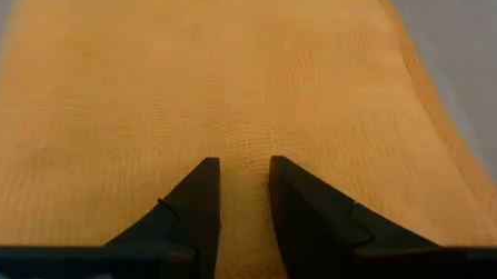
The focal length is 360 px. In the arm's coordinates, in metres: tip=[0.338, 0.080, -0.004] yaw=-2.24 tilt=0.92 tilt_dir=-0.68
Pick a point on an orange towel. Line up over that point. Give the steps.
Orange towel: pixel (208, 41)
Going straight down, the gripper lands at: (239, 182)
Error right in the picture ~ -0.011 m
Error up in the picture ~ 0.059 m
Picture right, in the arm's axes = (cos(yaw), sin(yaw)) = (cos(-2.24), sin(-2.24)) = (-0.620, -0.784)
Picture up, in the arm's axes = (-sin(yaw), cos(yaw)) = (0.784, -0.620)
Move = error right * picture right + error up * picture up = -0.011 * (-0.620, -0.784) + 0.059 * (0.784, -0.620) = (0.053, -0.028) m
Goal = tip + move = (0.338, 0.080) + (0.053, -0.028) = (0.391, 0.052) m
Length of the move = sqrt(0.053**2 + (-0.028)**2) = 0.060 m
Lined up already (within 0.02 m)? 0.060 >= 0.02, so no
